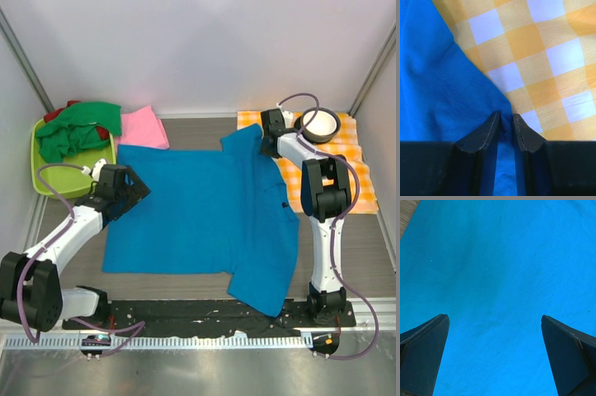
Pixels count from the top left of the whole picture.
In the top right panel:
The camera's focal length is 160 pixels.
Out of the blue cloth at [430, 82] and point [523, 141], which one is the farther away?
blue cloth at [430, 82]
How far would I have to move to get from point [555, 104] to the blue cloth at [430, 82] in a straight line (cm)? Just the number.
11.2
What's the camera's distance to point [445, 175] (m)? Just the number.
0.034
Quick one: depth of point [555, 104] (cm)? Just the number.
14.4
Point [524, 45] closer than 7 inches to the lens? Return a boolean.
true
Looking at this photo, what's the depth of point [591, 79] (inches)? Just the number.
5.2
